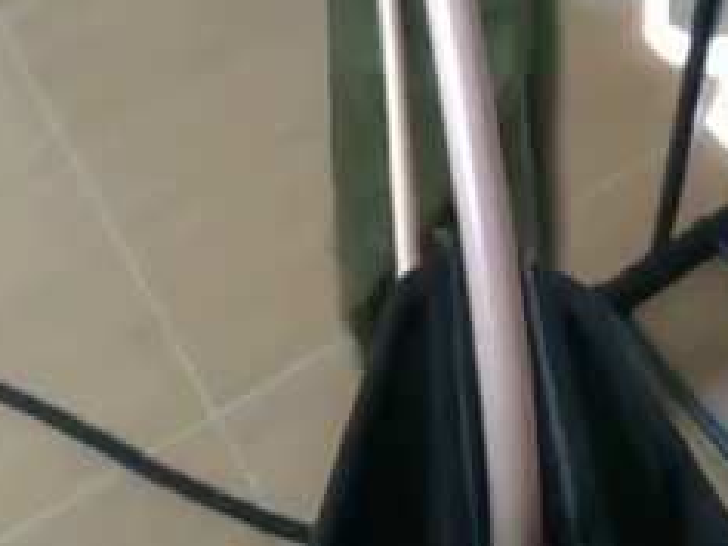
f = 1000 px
Depth order question: does pixel (140, 35) come after pixel (47, 448) going away from the camera?
(A) No
(B) Yes
(B) Yes
In the actual world, pixel (205, 140) is how far from pixel (4, 97)?
(A) 0.65m
(B) 0.34m
(B) 0.34m
Estimate the camera's range to pixel (704, 248).
(A) 1.13m
(B) 1.65m
(A) 1.13m
Is the gap between the camera and pixel (282, 414) smaller than 0.8m?
(A) Yes
(B) No
(B) No
Check if pixel (723, 180) is closer to camera than pixel (205, 140).
(A) Yes
(B) No
(A) Yes
How far is pixel (47, 448) away from pixel (723, 180)?
(A) 1.78m
(B) 0.86m
(B) 0.86m
How far into the scene is pixel (4, 97), counting from the camera?
(A) 0.97m
(B) 0.41m
(C) 1.50m
(D) 0.63m
(C) 1.50m
Please estimate how far pixel (704, 248) lies from pixel (140, 35).
(A) 0.86m
(B) 1.42m
(A) 0.86m
